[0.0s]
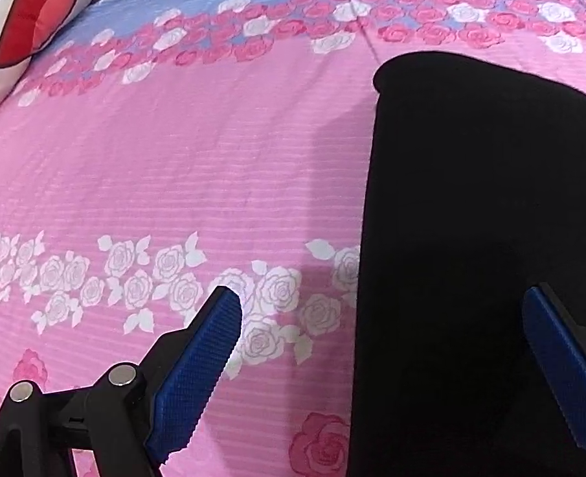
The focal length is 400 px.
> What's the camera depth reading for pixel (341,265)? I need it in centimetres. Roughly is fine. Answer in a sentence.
Looking through the camera, pixel (341,265) is about 20 centimeters away.
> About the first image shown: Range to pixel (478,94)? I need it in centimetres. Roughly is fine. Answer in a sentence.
Pixel (478,94) is at a depth of 17 centimeters.
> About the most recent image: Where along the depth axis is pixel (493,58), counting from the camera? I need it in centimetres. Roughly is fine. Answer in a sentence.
Measured from the camera, pixel (493,58) is 25 centimeters away.
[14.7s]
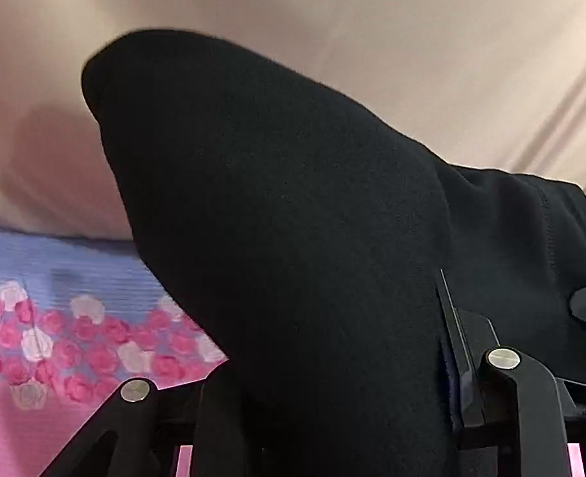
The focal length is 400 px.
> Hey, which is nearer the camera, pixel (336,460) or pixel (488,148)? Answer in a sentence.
Of pixel (488,148) and pixel (336,460), the one nearer the lens is pixel (336,460).
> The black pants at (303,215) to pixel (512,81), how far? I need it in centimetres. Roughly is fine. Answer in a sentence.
Going straight from the black pants at (303,215) to pixel (512,81) covers 37 centimeters.
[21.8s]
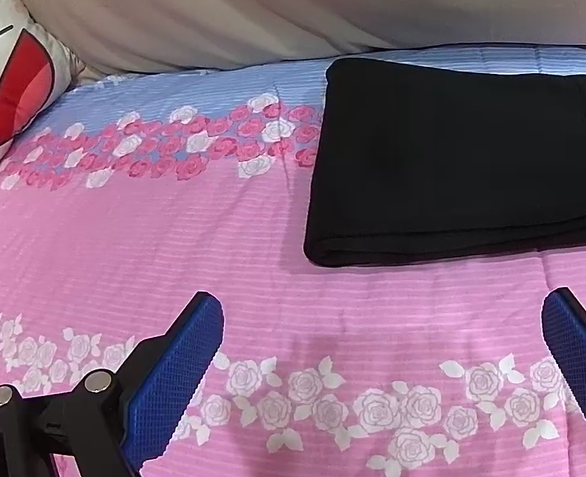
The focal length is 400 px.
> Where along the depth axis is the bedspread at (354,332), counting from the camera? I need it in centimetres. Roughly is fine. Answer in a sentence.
Seen from the camera, the bedspread at (354,332) lies at a depth of 25 centimeters.
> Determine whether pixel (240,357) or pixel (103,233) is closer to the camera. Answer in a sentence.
Checking pixel (240,357) against pixel (103,233), the one with less depth is pixel (240,357).
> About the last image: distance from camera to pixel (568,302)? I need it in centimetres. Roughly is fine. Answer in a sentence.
Pixel (568,302) lies at roughly 9 centimeters from the camera.
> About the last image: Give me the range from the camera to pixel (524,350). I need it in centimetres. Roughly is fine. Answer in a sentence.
The camera is separated from pixel (524,350) by 21 centimeters.
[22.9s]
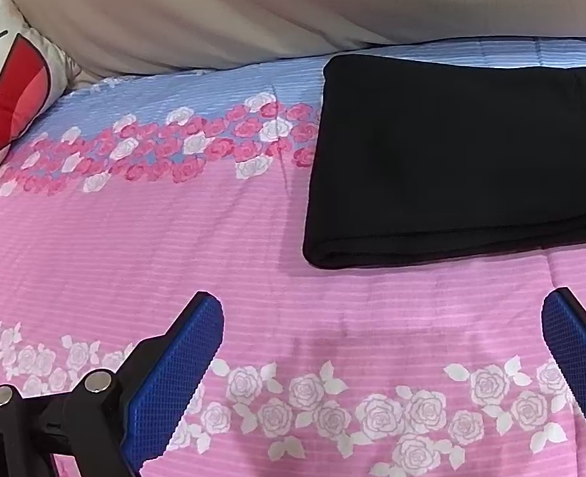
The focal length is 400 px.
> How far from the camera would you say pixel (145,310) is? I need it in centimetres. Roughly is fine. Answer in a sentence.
Pixel (145,310) sits 30 centimeters from the camera.
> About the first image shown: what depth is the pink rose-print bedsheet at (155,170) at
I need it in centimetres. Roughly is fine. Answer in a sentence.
The depth at the pink rose-print bedsheet at (155,170) is 27 centimeters.
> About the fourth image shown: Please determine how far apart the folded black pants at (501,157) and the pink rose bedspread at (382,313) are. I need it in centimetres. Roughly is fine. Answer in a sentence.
In the real scene, the folded black pants at (501,157) and the pink rose bedspread at (382,313) are separated by 13 centimeters, point to point.
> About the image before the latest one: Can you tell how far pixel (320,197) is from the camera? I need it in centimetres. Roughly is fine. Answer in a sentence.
The depth of pixel (320,197) is 29 centimeters.
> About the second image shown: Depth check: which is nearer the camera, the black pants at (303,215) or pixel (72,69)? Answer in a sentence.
The black pants at (303,215) and pixel (72,69) differ in depth, and the closer of them is the black pants at (303,215).
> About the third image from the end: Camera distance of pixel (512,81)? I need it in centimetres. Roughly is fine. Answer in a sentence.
Along the camera's viewing axis, pixel (512,81) is 35 centimeters out.
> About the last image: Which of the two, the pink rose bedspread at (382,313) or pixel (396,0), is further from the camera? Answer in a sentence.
Depth comparison of the pink rose bedspread at (382,313) and pixel (396,0): the farther is pixel (396,0).
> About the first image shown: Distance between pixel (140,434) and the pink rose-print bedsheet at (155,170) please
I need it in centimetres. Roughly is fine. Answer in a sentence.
Measured in 3D, the distance from pixel (140,434) to the pink rose-print bedsheet at (155,170) is 23 centimeters.
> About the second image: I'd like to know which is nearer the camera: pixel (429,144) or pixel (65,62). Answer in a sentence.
Of pixel (65,62) and pixel (429,144), the one nearer the lens is pixel (65,62).
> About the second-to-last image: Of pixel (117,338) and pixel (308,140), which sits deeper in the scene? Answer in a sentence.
Comparing pixel (308,140) and pixel (117,338), the more distant object is pixel (308,140).
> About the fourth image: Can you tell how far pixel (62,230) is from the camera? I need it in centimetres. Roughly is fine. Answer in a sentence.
From the lens, pixel (62,230) is about 38 centimeters away.
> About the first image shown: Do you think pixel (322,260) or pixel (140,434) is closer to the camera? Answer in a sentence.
Out of pixel (322,260) and pixel (140,434), closest to the camera is pixel (140,434).
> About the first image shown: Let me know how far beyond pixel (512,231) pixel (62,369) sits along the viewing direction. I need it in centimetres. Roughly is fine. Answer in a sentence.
The additional distance from the camera to pixel (62,369), beyond pixel (512,231), is 7 centimeters.
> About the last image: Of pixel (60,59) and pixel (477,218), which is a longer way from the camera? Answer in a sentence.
Between pixel (60,59) and pixel (477,218), the greater distance from the camera belongs to pixel (60,59).
